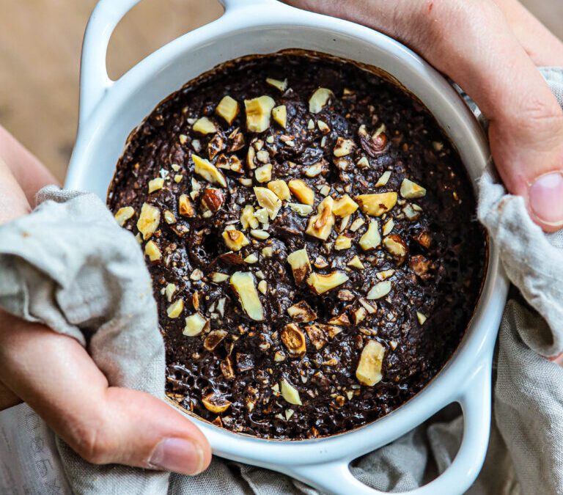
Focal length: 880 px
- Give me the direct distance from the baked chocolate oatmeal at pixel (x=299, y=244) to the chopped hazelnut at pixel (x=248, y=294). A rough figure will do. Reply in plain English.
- Estimated: 19 mm.
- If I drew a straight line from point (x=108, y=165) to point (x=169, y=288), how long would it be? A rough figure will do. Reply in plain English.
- Around 37 mm.
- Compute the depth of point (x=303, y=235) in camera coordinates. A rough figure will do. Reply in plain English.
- That's 228 mm.
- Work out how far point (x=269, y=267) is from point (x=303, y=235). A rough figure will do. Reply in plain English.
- Best guess: 12 mm.
